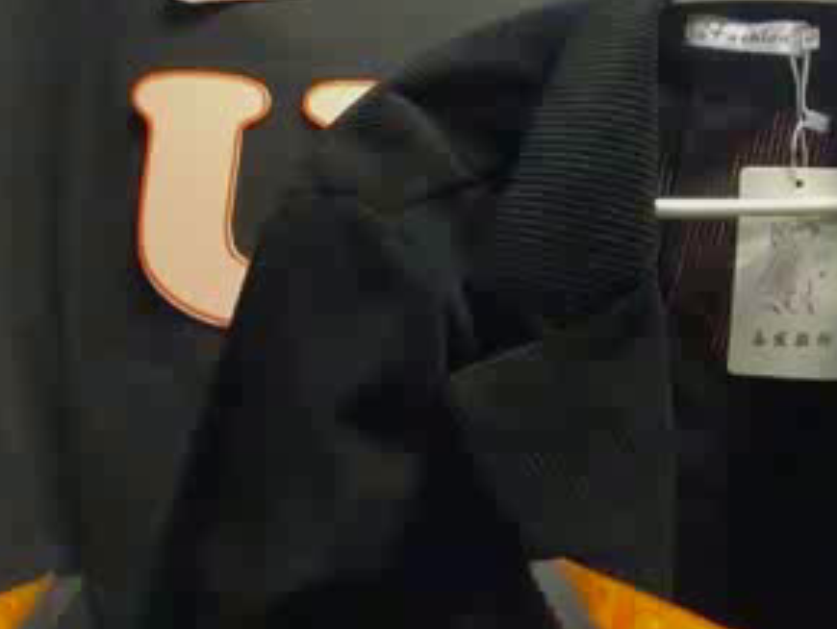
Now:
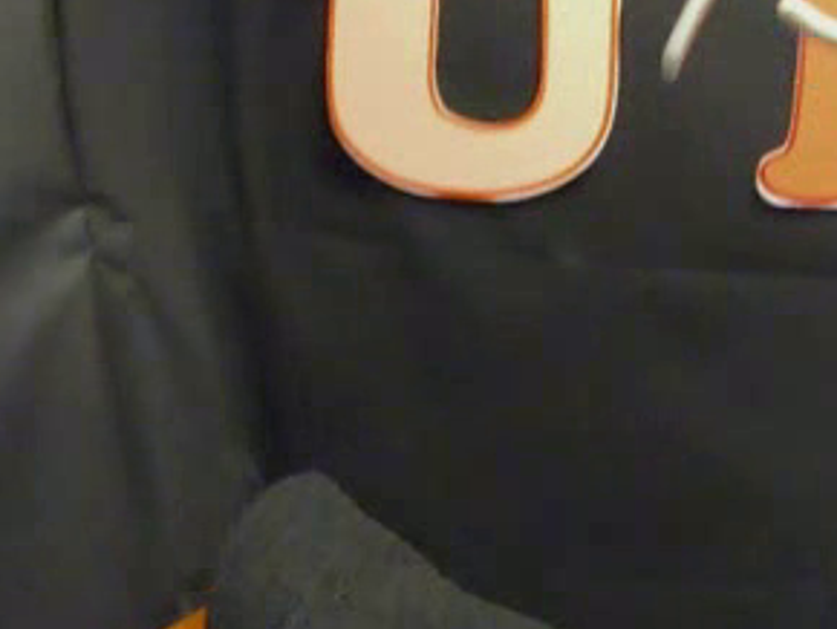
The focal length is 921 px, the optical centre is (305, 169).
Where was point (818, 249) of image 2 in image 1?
hidden
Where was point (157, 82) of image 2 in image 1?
out of view
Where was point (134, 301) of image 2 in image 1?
out of view
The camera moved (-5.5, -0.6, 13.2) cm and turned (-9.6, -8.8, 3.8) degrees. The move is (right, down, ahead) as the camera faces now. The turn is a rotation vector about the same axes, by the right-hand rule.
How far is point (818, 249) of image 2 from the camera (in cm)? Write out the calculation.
In image 1: hidden, so can't triangulate
Depth ≈ 72.7 cm
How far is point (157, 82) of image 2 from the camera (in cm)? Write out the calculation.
In image 1: out of view, so can't triangulate
Depth ≈ 96.6 cm
